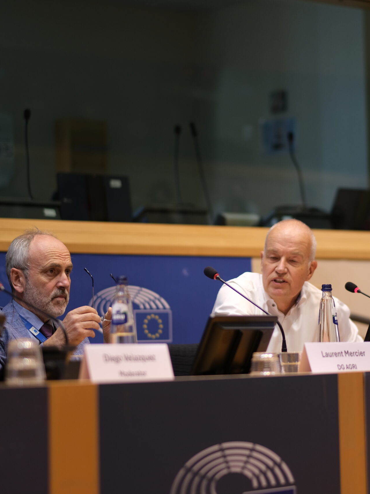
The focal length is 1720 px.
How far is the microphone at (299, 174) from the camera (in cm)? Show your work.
Edges: (288, 131), (305, 207)
True size parallel to the image plane: about 37.2 cm
Apparent size = sqrt((305 - 288)^2 + (207 - 131)^2) = 78 px
Depth = focal length * true size / apparent size = 1720 * 37.2 / 78 = 820.3 cm
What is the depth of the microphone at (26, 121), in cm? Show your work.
Edges: (26, 108), (29, 197)
True size parallel to the image plane: about 37.0 cm
Apparent size = sqrt((29 - 26)^2 + (197 - 108)^2) = 89 px
Depth = focal length * true size / apparent size = 1720 * 37.0 / 89 = 715.1 cm
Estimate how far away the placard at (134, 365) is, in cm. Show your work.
Edges: (86, 363), (171, 363)
True size parallel to the image plane: about 19.1 cm
Apparent size = 171 - 86 = 85 px
Depth = focal length * true size / apparent size = 1720 * 19.1 / 85 = 386.5 cm
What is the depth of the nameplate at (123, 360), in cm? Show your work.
Edges: (86, 362), (171, 363)
True size parallel to the image plane: about 19.1 cm
Apparent size = sqrt((171 - 86)^2 + (363 - 362)^2) = 85 px
Depth = focal length * true size / apparent size = 1720 * 19.1 / 85 = 386.5 cm
